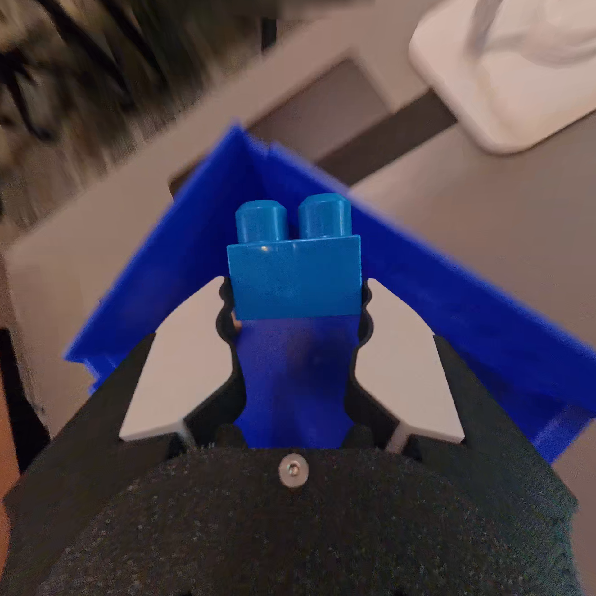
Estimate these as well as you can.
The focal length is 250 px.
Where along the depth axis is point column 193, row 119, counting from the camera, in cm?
around 31.1 centimeters

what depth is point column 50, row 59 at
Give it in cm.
around 149.6 centimeters

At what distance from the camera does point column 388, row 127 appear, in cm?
around 25.2 centimeters

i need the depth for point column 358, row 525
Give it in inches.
around 1.7 inches

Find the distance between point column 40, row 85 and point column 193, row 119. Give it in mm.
around 2119 millimeters

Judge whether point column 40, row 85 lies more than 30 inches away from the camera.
yep

